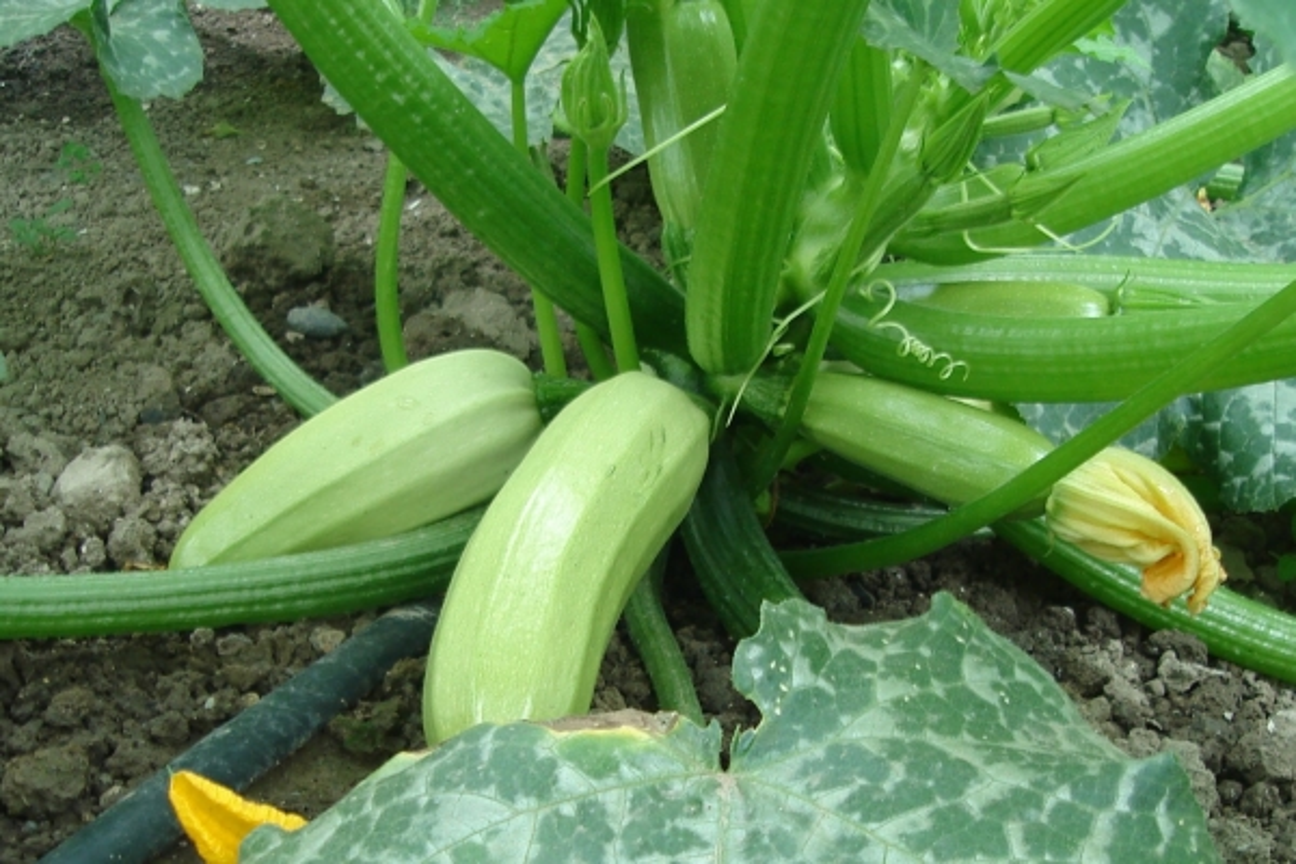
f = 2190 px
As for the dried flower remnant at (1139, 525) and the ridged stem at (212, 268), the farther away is the ridged stem.
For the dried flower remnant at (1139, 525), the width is 0.041 m.
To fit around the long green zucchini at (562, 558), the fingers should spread 0.062 m.
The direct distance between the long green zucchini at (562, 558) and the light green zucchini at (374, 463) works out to 0.136 m.
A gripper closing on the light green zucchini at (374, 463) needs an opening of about 0.061 m.
